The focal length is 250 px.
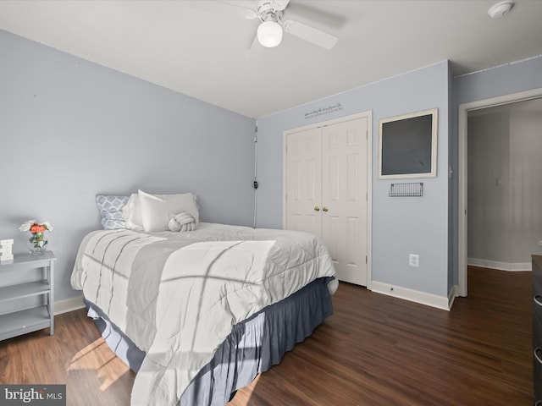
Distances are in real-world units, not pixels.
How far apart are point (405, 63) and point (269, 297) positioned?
269 centimetres

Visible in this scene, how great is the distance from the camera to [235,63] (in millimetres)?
2566

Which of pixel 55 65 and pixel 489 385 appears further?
pixel 55 65

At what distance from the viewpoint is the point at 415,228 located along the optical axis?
2738 millimetres

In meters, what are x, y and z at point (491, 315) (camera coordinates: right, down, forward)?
(2.10, 1.08, 2.34)

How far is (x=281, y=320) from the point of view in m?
1.67

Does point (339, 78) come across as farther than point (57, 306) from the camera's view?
Yes

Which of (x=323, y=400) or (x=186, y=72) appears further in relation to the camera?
(x=186, y=72)

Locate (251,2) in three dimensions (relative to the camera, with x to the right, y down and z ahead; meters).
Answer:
(-0.14, -1.37, 1.68)

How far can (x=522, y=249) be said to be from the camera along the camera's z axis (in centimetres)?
391

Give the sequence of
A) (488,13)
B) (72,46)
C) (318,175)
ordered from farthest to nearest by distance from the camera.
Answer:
(318,175) > (72,46) > (488,13)

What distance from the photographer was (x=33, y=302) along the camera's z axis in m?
2.20

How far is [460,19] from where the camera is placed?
1902 millimetres

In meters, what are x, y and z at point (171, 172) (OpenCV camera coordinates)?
(-1.28, -0.39, 3.17)

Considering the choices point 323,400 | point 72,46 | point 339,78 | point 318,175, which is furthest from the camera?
point 318,175

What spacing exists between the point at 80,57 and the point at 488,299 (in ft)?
16.4

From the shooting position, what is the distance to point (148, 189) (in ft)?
9.68

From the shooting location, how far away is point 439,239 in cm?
258

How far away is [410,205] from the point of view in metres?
2.77

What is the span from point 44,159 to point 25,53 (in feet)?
3.04

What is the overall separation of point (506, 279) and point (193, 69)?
4.94 metres

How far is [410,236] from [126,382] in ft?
9.30

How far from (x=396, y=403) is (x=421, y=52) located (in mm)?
2838
